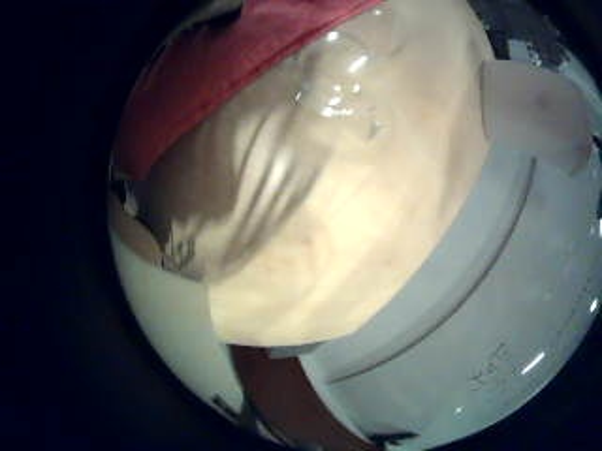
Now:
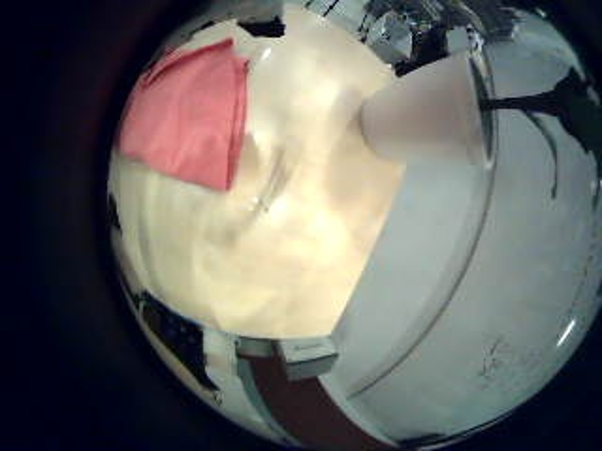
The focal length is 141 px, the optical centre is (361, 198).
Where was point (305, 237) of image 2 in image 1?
[404, 207]
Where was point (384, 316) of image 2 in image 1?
[389, 307]
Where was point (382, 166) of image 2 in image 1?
[483, 138]
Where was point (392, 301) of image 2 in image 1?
[401, 292]
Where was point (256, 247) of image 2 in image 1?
[316, 213]
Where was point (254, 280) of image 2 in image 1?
[285, 283]
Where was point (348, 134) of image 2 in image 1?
[474, 83]
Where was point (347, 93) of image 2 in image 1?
[473, 43]
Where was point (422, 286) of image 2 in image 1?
[439, 282]
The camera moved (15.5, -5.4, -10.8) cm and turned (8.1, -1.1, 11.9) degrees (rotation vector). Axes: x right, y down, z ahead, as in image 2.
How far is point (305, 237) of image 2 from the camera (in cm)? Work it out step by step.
Same point in image 1: (404, 207)
Lens distortion: small
With the camera's turn undone = (404, 207) rotated by (-8.1, 1.1, -11.9) degrees = (411, 218)
Shift in x = 411 - 305 = 106 px
Pixels from centre = 411 - 361 = 50 px
Depth = (focal length * move right - pixels from centre * move ahead) / shift = (141 * 15.5 - 50 * (-10.8)) / 106 = (2185.5 - (-540)) / 106 = 2725.5 / 106 = 25.7 cm
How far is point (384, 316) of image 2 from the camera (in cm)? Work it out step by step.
Same point in image 1: (389, 307)
Lens distortion: too large to triangulate
Estimated depth: about 65.8 cm
